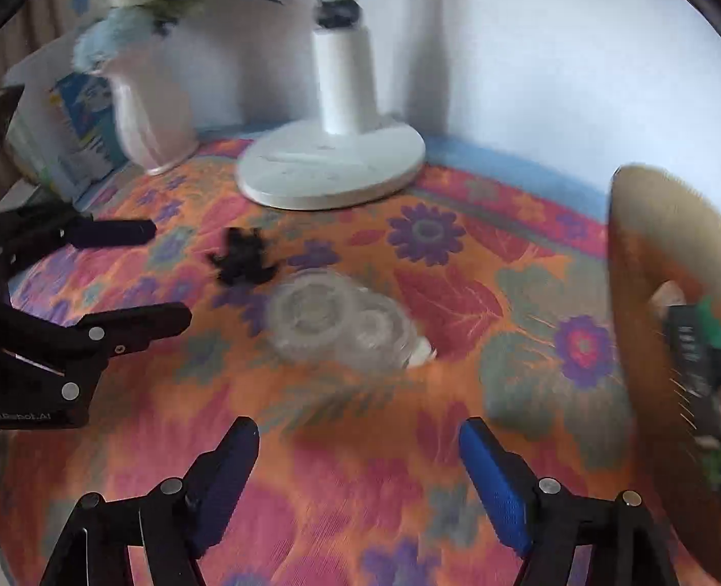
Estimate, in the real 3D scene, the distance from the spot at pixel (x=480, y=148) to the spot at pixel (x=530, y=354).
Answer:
235 mm
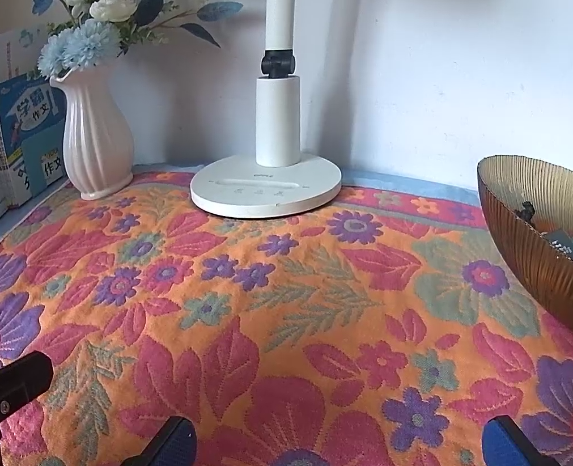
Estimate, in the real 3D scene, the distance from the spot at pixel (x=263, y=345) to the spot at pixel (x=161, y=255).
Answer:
130 mm
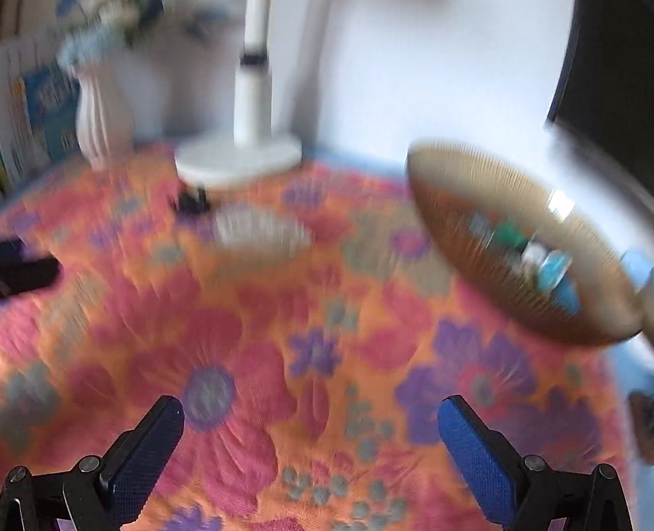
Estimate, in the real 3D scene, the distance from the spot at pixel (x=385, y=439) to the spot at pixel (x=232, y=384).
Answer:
86 mm
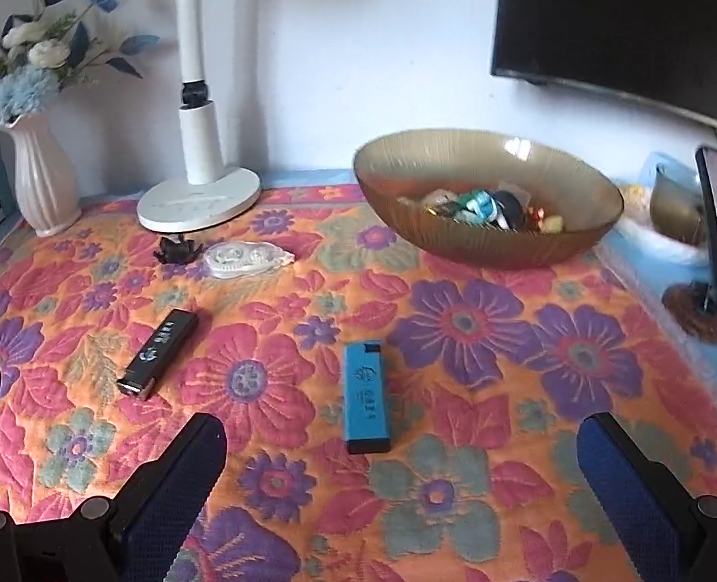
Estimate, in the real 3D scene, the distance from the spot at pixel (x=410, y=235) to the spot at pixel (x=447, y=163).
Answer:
193 mm
